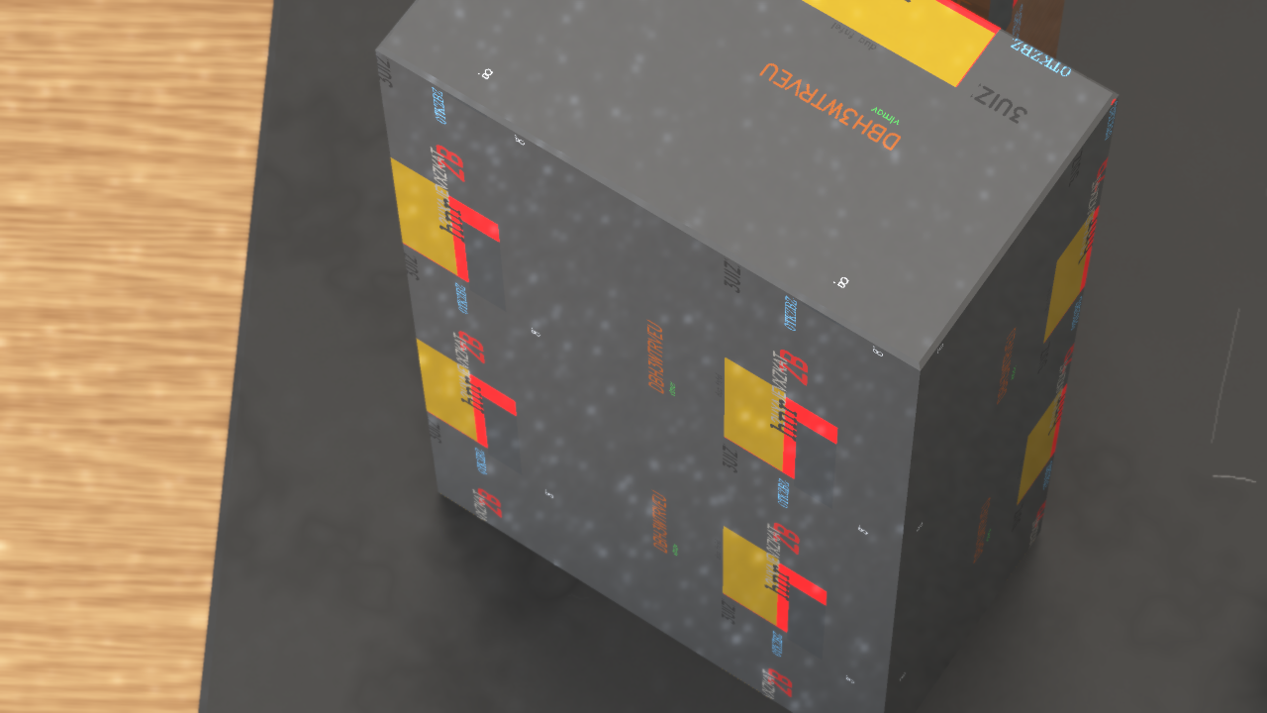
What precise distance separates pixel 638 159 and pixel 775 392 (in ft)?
0.16

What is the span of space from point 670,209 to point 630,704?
174 mm

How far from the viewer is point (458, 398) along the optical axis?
0.76 metres

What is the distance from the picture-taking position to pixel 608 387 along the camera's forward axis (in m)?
0.71

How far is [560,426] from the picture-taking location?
2.425ft

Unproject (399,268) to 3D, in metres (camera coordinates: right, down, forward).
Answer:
(-0.048, -0.018, 0.832)

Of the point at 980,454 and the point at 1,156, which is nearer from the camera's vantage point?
the point at 980,454

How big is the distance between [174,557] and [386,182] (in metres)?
0.88

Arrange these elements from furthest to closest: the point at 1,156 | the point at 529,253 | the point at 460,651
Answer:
1. the point at 1,156
2. the point at 460,651
3. the point at 529,253

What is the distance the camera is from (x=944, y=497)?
69.8cm

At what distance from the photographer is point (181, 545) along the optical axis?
1705mm

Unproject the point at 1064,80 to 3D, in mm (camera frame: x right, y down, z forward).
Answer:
(69, -44, 649)

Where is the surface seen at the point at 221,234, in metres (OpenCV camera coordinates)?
(-0.180, -0.053, 1.771)

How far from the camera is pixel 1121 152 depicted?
2.762ft

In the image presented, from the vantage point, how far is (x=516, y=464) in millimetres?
769

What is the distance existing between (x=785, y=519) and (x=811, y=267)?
86 mm

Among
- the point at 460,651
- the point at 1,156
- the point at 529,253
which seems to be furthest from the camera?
the point at 1,156

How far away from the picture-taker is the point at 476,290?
71.1 centimetres

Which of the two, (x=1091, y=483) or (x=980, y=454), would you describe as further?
(x=1091, y=483)

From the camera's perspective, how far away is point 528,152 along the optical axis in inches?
25.64

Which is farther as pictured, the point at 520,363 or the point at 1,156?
the point at 1,156

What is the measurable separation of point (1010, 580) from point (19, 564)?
37.91 inches

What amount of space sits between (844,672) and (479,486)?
0.09 meters
